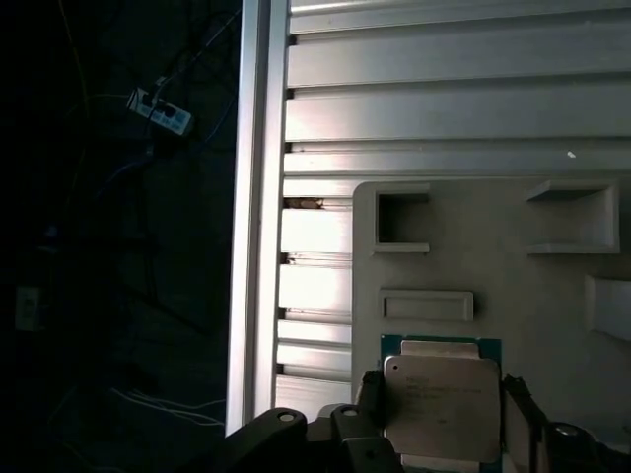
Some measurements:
Can you estimate how far pixel (50, 271) is from the cpu @ (441, 404)?

Taking depth into account, the cpu @ (441, 404) and pixel (50, 271) are 1569 millimeters apart.

Can you estimate how far pixel (487, 290) is from pixel (307, 399)?

Taking depth into account, pixel (307, 399) and pixel (487, 290) are 134 millimeters apart.

Can you estimate how far pixel (381, 388) is from pixel (502, 422)?

Taking depth into account, pixel (502, 422) and pixel (381, 388) are 38 millimeters apart.

Can you estimate how far pixel (148, 98) is from pixel (512, 107)?

Taking depth into account, pixel (512, 107) and pixel (148, 98) are 1275 millimeters apart.

Find the depth of the cpu @ (441, 404).

The cpu @ (441, 404) has a depth from the camera of 125 millimeters.

